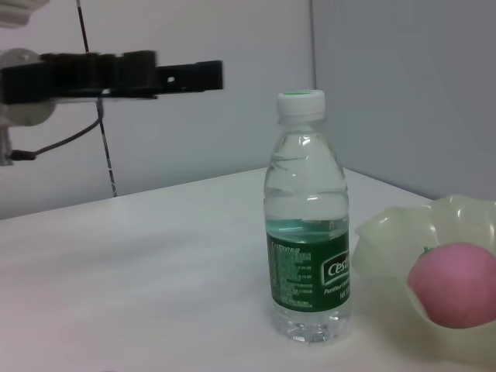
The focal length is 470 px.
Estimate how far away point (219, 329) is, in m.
0.367
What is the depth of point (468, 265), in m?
0.323
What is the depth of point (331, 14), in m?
0.706
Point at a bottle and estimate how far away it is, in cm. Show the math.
Position in the image: (305, 201)
Edges: (303, 91), (309, 342)
Size in the image = sqrt((309 - 303)**2 + (342 - 91)**2) = 251 px
Physical size ~ 17.7 cm
Depth = focal length * physical size / size in the image = 470 * 17.7 / 251 = 33.1 cm
